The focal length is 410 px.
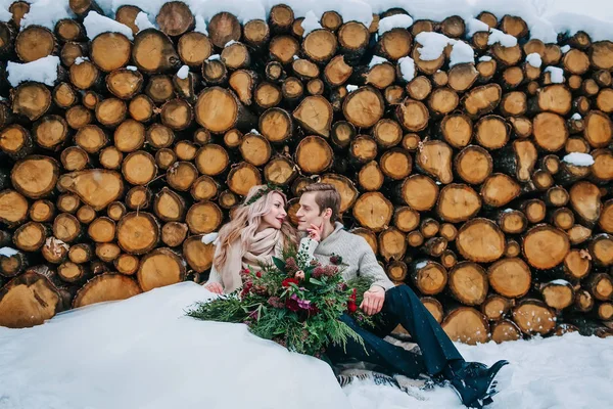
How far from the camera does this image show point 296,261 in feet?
7.10

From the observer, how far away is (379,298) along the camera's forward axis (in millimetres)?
2242

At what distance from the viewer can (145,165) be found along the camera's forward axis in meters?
2.91

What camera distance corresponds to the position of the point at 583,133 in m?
3.13

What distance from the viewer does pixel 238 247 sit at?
273 cm

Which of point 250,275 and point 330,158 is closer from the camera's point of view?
point 250,275

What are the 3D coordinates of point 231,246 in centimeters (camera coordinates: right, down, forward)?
(-51, 29, 276)

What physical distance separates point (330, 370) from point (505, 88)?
2471mm

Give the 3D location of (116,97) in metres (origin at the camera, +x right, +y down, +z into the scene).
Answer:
(-1.34, -0.76, 2.89)

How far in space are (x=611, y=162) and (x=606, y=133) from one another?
0.23 metres

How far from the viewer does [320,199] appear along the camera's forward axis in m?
2.73

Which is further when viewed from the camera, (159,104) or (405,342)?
(159,104)

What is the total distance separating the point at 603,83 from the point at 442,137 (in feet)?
4.43

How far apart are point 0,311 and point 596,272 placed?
4395 millimetres

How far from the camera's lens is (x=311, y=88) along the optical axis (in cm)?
295

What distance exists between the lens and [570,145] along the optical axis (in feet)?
10.2

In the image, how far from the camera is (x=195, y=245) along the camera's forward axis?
2.99m

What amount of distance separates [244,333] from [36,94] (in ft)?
7.46

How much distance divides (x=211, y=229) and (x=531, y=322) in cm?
247

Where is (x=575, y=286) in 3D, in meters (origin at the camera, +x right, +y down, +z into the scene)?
(2.04, 0.62, 3.10)
